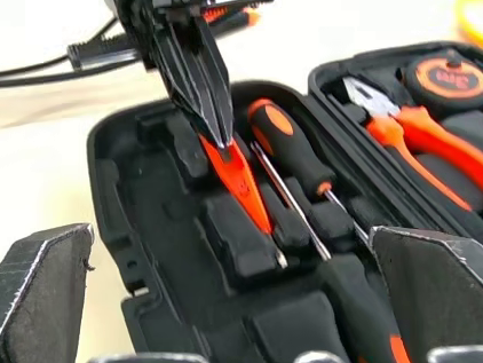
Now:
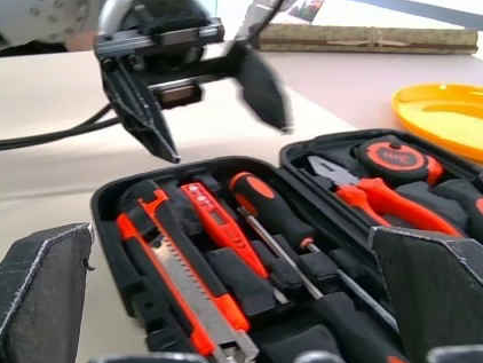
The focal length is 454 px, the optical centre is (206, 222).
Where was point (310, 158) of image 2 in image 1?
[346, 81]
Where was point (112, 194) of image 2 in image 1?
[112, 128]
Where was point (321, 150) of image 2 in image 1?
[360, 70]
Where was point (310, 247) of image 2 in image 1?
[328, 194]
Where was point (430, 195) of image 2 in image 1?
out of view
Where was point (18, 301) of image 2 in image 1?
on the gripper
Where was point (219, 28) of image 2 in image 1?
out of view
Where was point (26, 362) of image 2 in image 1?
on the gripper
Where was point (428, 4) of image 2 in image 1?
out of view
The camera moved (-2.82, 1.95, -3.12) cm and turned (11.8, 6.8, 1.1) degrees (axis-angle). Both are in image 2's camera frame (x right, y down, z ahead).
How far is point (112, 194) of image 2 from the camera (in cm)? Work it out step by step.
In image 1: (112, 128)
Lens distortion: small
Without the rotation = (112, 128) rotated by (-11.8, -6.8, -1.1) degrees = (56, 224)
Shift in x = 56 - 112 = -56 px
Pixels from centre = 56 - 206 = -150 px
Depth = (focal length * move right - pixels from centre * move ahead) / shift = (454 * (-2.82) - (-150) * (-3.12)) / (-56) = (-1280.28 - 468) / (-56) = -1748.28 / (-56) = 31.2 cm
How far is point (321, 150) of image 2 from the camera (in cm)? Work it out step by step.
In image 1: (360, 70)
Lens distortion: small
Without the rotation = (360, 70) rotated by (-11.8, -6.8, -1.1) degrees = (295, 170)
Shift in x = 295 - 321 = -26 px
Pixels from centre = 295 - 206 = 89 px
Depth = (focal length * move right - pixels from centre * move ahead) / shift = (454 * (-2.82) - 89 * (-3.12)) / (-26) = (-1280.28 - (-277.68)) / (-26) = -1002.6 / (-26) = 38.6 cm
